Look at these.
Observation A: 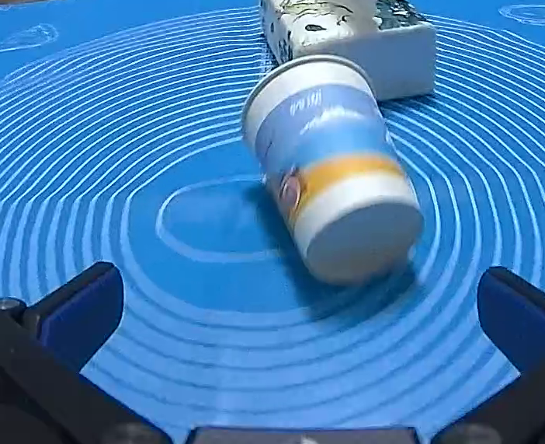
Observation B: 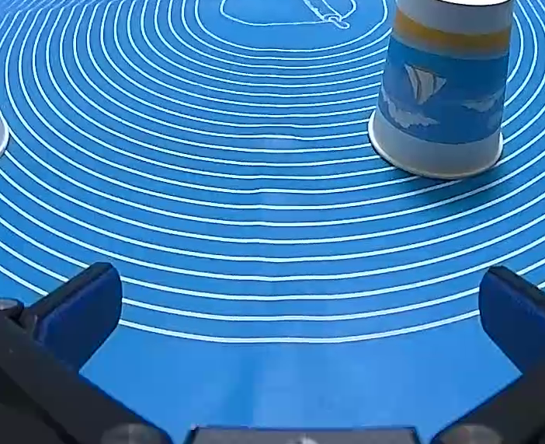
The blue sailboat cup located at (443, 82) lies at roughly 222 millimetres from the camera.
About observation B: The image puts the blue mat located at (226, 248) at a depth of 229 millimetres.
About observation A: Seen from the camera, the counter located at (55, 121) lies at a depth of 353 millimetres.
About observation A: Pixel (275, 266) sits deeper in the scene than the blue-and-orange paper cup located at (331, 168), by 34 millimetres.
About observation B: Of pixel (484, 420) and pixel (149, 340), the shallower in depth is pixel (484, 420).
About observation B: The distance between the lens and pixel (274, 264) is 222 millimetres.
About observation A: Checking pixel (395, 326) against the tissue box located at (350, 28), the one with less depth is pixel (395, 326).
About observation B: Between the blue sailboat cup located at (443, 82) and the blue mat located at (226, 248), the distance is 109 millimetres.
